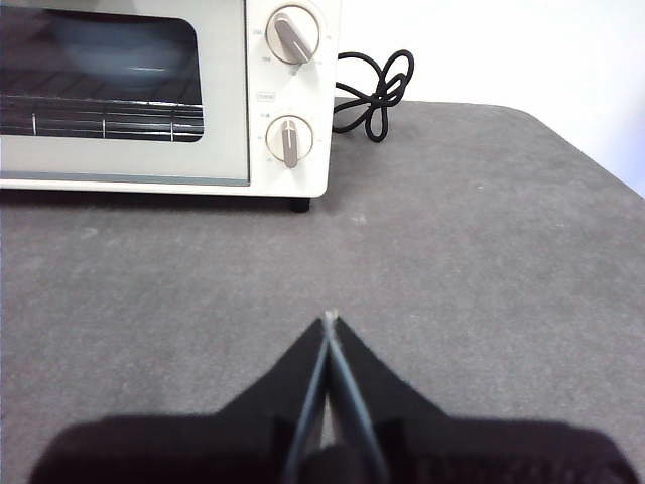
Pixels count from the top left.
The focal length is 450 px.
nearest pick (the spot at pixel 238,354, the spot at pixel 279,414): The spot at pixel 279,414.
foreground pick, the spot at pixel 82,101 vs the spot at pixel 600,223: The spot at pixel 82,101.
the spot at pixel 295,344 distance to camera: 10.8 centimetres.
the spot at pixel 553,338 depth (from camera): 31.2 centimetres.
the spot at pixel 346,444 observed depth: 9.7 centimetres.
